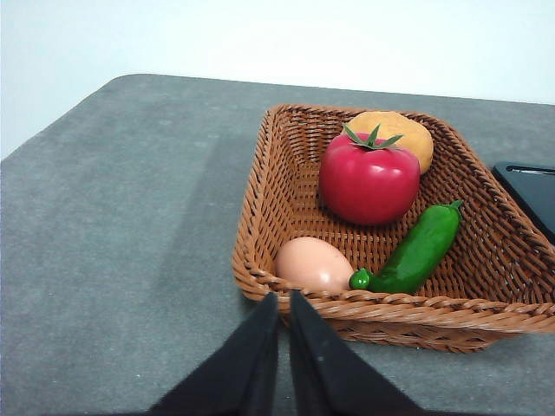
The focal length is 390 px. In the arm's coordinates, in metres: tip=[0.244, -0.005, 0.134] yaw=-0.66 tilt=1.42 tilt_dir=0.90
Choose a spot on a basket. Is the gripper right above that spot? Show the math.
Basket: at (261, 209)
Spot straight below the gripper: below the picture
Gap right in the picture ≈ -0.014 m
Gap up in the picture ≈ 0.139 m
Picture right, in the arm's axes = (cos(yaw), sin(yaw)) = (cos(-0.66), sin(-0.66)) = (0.790, -0.613)
Picture up, in the arm's axes = (-sin(yaw), cos(yaw)) = (0.613, 0.790)
Move = gap right × picture right + gap up × picture up = -0.014 × (0.790, -0.613) + 0.139 × (0.613, 0.790) = (0.074, 0.118) m
Target = tip + move = (0.244, -0.005) + (0.074, 0.118) = (0.318, 0.113) m
Distance to move = √(0.074² + 0.118²) = 0.139 m
Lined up (within 0.02 m)? 0.139 ≥ 0.02, so no
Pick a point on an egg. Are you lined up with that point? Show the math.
Egg: at (313, 264)
Spot straight below the gripper: below the picture
Gap right in the picture ≈ 0.021 m
Gap up in the picture ≈ 0.101 m
Picture right, in the arm's axes = (cos(yaw), sin(yaw)) = (cos(-0.66), sin(-0.66)) = (0.790, -0.613)
Picture up, in the arm's axes = (-sin(yaw), cos(yaw)) = (0.613, 0.790)
Move = gap right × picture right + gap up × picture up = 0.021 × (0.790, -0.613) + 0.101 × (0.613, 0.790) = (0.079, 0.067) m
Target = tip + move = (0.244, -0.005) + (0.079, 0.067) = (0.323, 0.062) m
Distance to move = √(0.079² + 0.067²) = 0.104 m
Lined up (within 0.02 m)? 0.104 ≥ 0.02, so no
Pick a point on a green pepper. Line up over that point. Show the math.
Green pepper: at (416, 249)
Spot straight below the gripper: below the picture
Gap right in the picture ≈ 0.095 m
Gap up in the picture ≈ 0.133 m
Picture right, in the arm's axes = (cos(yaw), sin(yaw)) = (cos(-0.66), sin(-0.66)) = (0.790, -0.613)
Picture up, in the arm's axes = (-sin(yaw), cos(yaw)) = (0.613, 0.790)
Move = gap right × picture right + gap up × picture up = 0.095 × (0.790, -0.613) + 0.133 × (0.613, 0.790) = (0.157, 0.047) m
Target = tip + move = (0.244, -0.005) + (0.157, 0.047) = (0.401, 0.042) m
Distance to move = √(0.157² + 0.047²) = 0.164 m
Lined up already (within 0.02 m)? 0.164 ≥ 0.02, so no
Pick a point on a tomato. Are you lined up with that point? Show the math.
Tomato: at (369, 179)
Spot straight below the gripper: below the picture
Gap right in the picture ≈ 0.065 m
Gap up in the picture ≈ 0.174 m
Picture right, in the arm's axes = (cos(yaw), sin(yaw)) = (cos(-0.66), sin(-0.66)) = (0.790, -0.613)
Picture up, in the arm's axes = (-sin(yaw), cos(yaw)) = (0.613, 0.790)
Move = gap right × picture right + gap up × picture up = 0.065 × (0.790, -0.613) + 0.174 × (0.613, 0.790) = (0.158, 0.098) m
Target = tip + move = (0.244, -0.005) + (0.158, 0.098) = (0.402, 0.093) m
Distance to move = √(0.158² + 0.098²) = 0.186 m
Lined up (within 0.02 m)? 0.186 ≥ 0.02, so no
